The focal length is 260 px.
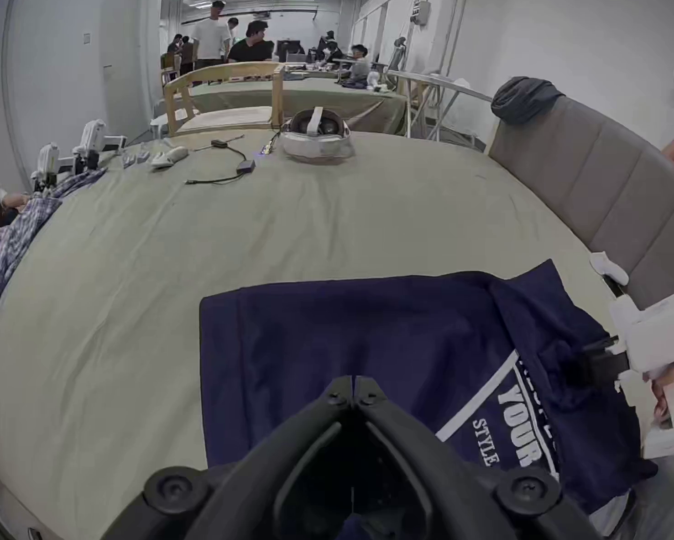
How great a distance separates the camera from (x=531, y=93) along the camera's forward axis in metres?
0.591

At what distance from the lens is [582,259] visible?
1.559 ft

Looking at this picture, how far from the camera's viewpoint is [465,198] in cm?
58.7

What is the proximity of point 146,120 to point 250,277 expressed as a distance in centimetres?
374.0

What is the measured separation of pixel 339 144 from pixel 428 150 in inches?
15.57

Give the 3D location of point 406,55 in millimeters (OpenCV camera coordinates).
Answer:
(1019, -3366, 3060)

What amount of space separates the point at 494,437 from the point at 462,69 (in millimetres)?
4033

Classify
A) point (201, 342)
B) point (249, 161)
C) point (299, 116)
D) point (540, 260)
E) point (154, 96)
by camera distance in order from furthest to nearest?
1. point (154, 96)
2. point (299, 116)
3. point (249, 161)
4. point (540, 260)
5. point (201, 342)

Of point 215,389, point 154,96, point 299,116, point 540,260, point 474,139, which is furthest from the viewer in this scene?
point 154,96

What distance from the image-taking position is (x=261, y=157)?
0.649m

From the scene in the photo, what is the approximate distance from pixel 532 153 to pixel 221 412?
3.647 ft

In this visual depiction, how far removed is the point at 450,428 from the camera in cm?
21.4

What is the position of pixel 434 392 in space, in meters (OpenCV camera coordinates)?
(0.101, 0.128, 0.240)

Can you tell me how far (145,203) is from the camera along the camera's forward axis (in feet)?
1.540

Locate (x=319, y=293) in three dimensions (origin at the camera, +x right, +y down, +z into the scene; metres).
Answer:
(-0.021, 0.028, 0.317)

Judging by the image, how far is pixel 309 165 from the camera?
0.625 metres

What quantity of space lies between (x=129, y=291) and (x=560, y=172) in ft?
3.697

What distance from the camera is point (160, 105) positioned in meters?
1.438

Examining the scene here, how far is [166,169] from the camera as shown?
590mm

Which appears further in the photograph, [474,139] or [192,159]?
[474,139]

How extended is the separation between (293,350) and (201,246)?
0.794 ft

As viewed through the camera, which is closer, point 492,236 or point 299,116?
point 492,236

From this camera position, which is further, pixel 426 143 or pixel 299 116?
pixel 426 143
